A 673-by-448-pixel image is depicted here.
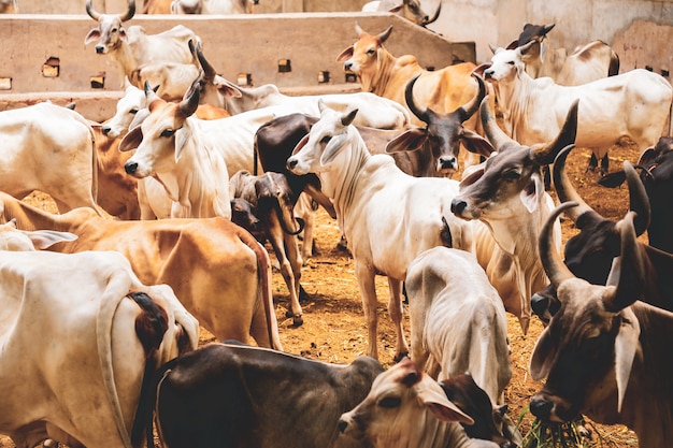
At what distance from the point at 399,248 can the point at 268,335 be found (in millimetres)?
1136

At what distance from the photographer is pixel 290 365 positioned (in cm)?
496

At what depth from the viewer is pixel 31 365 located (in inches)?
192

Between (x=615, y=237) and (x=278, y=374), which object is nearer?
(x=278, y=374)

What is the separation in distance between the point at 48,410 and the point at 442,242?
9.94 ft

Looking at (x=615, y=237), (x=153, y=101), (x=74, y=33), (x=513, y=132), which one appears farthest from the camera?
(x=74, y=33)

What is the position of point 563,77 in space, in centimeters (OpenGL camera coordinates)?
(312, 201, -1368)

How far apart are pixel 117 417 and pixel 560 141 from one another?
126 inches

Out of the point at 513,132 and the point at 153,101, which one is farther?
the point at 513,132

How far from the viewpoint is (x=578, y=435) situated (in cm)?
525

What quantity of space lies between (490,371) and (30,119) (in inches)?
219

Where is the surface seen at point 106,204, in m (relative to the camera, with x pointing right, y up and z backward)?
(-2.34, 0.20, -10.16)

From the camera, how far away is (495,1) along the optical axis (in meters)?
17.2

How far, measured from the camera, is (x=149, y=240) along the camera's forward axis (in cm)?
670

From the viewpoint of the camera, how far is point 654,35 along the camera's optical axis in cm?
1320

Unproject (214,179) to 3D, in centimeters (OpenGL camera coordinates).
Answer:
(-102, 37, -837)

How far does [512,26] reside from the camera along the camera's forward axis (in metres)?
16.6

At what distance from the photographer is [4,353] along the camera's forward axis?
16.0 ft

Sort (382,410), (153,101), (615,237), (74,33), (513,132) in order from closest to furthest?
(382,410), (615,237), (153,101), (513,132), (74,33)

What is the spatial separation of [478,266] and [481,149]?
2453 millimetres

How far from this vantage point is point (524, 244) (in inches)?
258

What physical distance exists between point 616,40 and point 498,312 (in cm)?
976

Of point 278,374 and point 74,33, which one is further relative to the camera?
point 74,33
